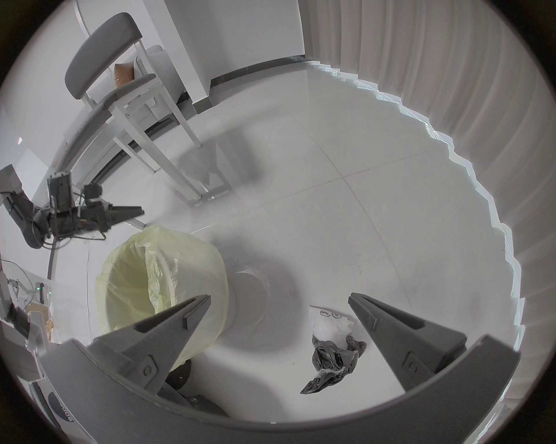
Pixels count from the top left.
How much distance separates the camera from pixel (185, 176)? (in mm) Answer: 617 mm
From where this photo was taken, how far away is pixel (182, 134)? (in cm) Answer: 82.8 cm
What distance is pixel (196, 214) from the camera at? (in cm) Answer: 51.0 cm
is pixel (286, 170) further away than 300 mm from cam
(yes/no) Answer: yes
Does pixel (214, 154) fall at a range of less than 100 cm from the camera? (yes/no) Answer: yes
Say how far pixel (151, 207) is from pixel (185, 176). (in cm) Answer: 22.4 cm
